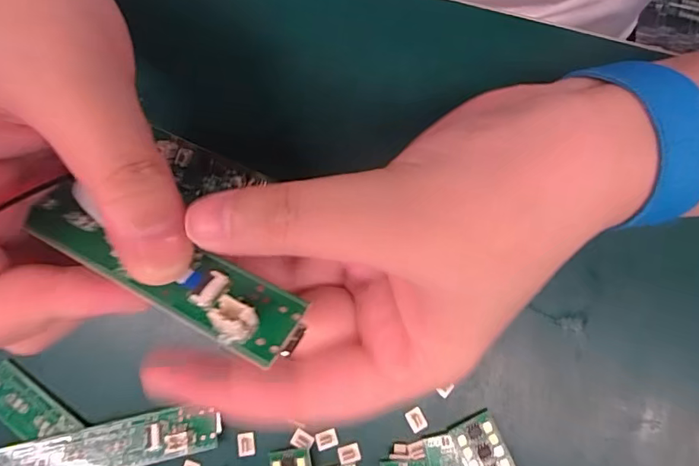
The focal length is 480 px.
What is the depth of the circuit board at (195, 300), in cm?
11.8
